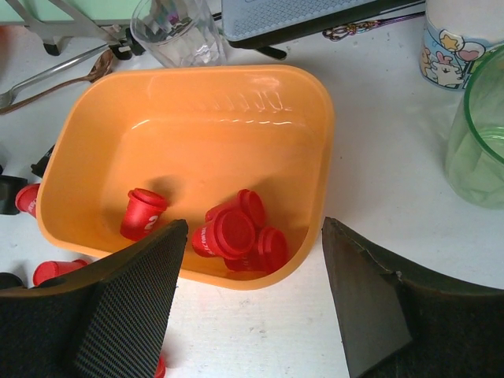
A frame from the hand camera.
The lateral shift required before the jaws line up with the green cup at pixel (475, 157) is 4.9 inches to the right.
